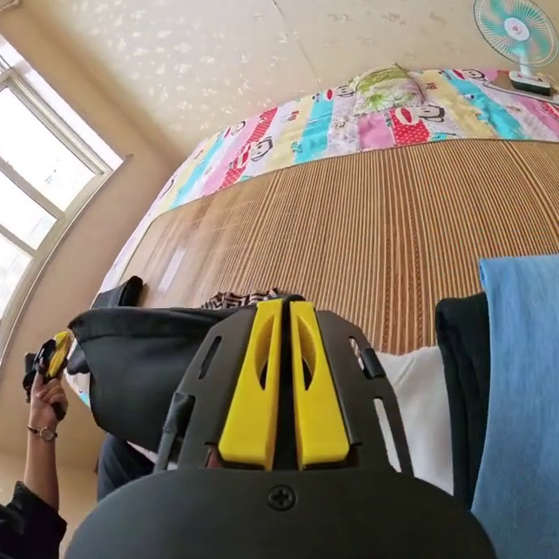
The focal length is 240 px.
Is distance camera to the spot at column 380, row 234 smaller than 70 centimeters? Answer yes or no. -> yes
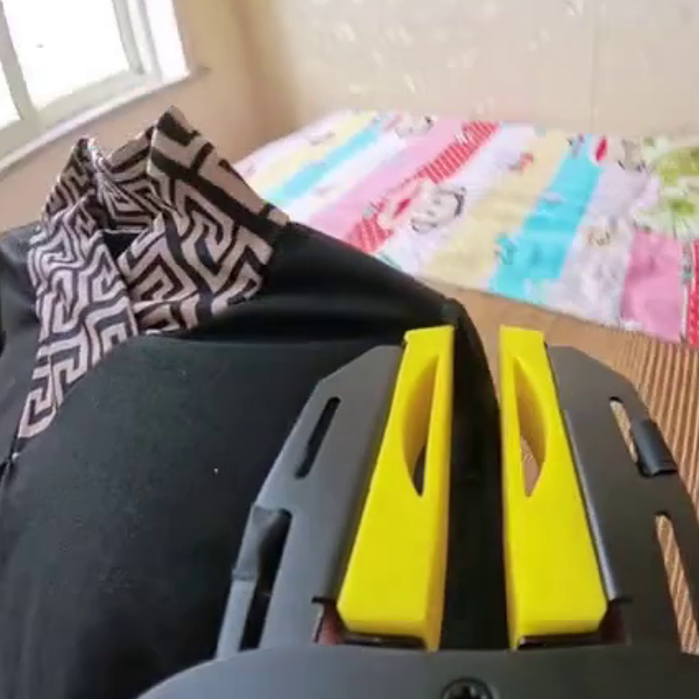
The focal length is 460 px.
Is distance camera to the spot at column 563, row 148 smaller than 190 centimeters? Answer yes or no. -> yes
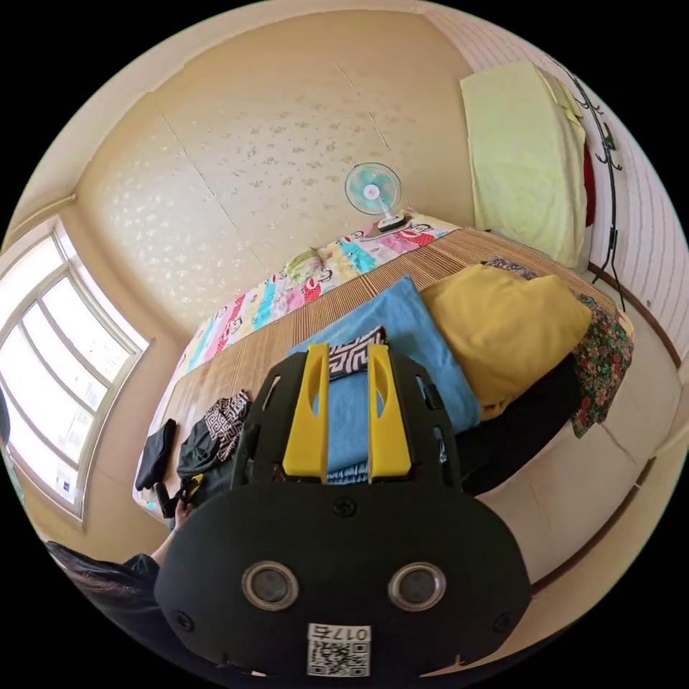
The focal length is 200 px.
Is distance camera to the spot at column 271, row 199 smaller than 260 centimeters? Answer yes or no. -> yes
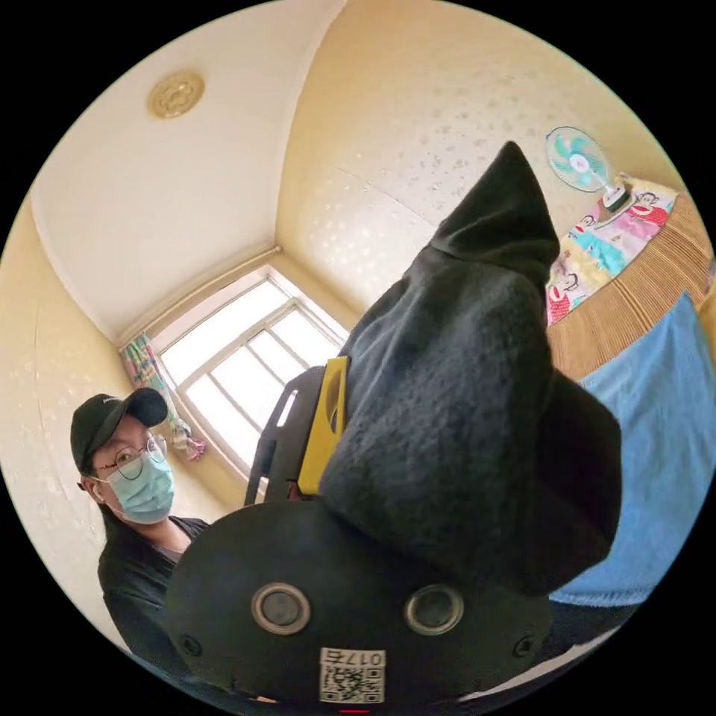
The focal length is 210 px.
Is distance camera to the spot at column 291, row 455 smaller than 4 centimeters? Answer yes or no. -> no
